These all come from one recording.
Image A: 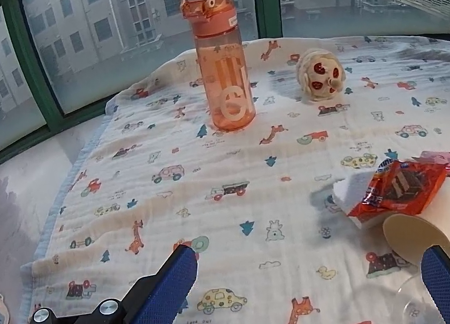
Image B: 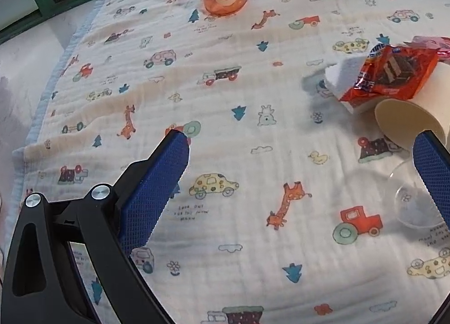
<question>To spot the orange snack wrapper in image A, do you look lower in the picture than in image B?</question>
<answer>yes</answer>
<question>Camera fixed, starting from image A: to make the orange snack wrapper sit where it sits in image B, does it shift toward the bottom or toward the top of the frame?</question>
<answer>toward the top</answer>
